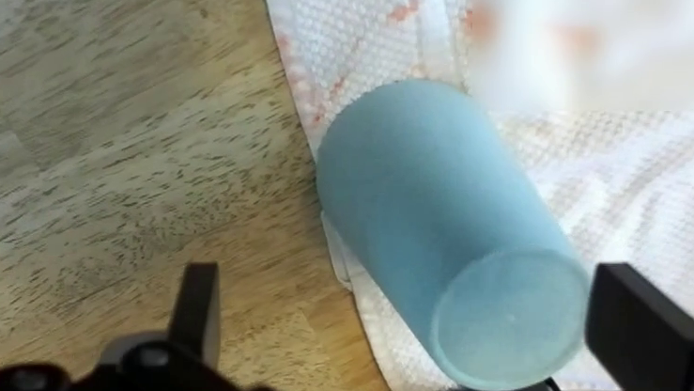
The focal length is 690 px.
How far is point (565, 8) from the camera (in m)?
0.302
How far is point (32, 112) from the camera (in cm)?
31.4
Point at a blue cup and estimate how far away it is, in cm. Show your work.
Location: (438, 214)
Edges: (382, 290), (529, 180)
Apparent size = √((529 − 382)² + (290 − 180)²) = 184 px
Real size ≈ 6.4 cm
Depth = focal length × real size ÷ apparent size = 690 × 6.4 ÷ 184 = 24.0 cm
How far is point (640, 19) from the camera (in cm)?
30.5
